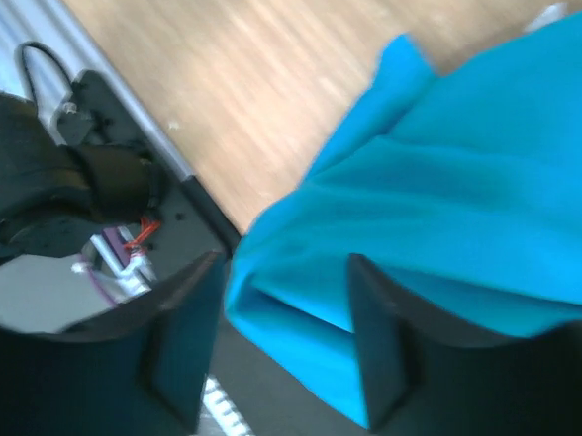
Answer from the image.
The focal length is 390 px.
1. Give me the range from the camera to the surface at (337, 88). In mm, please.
245mm
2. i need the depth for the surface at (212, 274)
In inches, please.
5.1in
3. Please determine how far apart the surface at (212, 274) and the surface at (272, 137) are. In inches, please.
6.2in
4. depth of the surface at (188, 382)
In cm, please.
10.3cm
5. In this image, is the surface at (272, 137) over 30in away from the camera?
nope
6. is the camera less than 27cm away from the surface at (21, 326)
nope
